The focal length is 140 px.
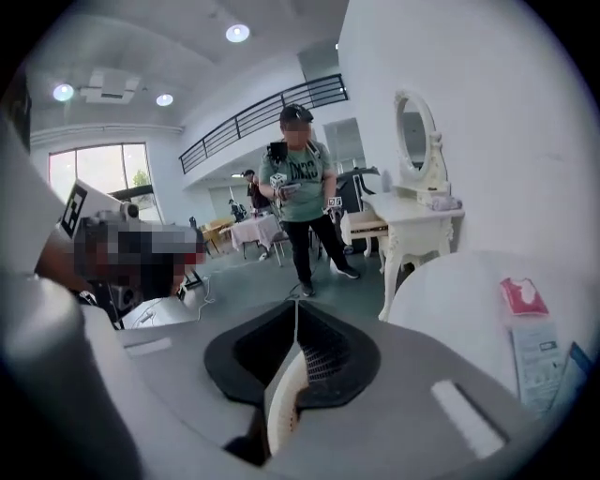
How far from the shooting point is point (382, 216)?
72.2 centimetres

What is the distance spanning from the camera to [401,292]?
0.234 m

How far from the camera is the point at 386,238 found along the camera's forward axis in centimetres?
77.6

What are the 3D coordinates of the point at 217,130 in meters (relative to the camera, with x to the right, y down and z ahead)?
(-2.614, -3.308, 3.478)

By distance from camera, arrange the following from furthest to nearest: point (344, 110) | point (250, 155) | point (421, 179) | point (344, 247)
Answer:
point (250, 155) → point (344, 110) → point (344, 247) → point (421, 179)

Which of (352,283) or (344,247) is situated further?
(344,247)

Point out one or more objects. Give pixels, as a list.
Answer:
- oval mirror (415,136)
- leaflet (539,352)
- red packet (521,295)

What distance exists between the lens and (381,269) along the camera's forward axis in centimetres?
136.8

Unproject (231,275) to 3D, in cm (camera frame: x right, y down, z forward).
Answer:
(-112.8, 64.4, 214.1)

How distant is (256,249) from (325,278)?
1.934m

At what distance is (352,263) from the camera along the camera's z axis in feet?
5.501

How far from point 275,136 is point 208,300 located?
3.712m

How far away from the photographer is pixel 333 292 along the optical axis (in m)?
1.323

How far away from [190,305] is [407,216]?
2.446 m

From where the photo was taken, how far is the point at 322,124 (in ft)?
8.840

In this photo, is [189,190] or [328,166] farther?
[189,190]

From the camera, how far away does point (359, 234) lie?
33.39 inches

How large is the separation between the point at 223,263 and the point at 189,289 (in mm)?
835
